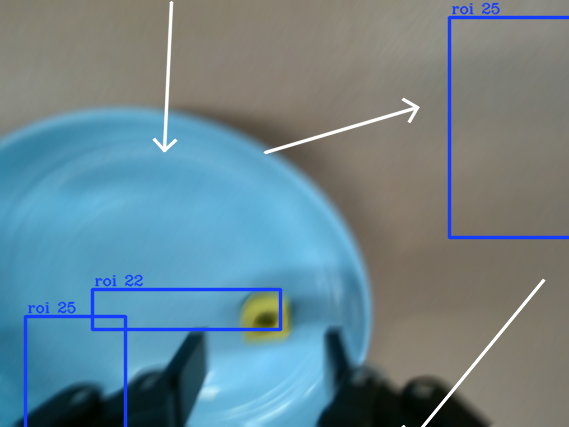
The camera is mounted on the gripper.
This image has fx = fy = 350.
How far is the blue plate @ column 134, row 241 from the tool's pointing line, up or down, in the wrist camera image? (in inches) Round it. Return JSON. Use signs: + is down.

{"down_in": -2}

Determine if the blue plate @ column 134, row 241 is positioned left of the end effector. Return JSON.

{"result": true}

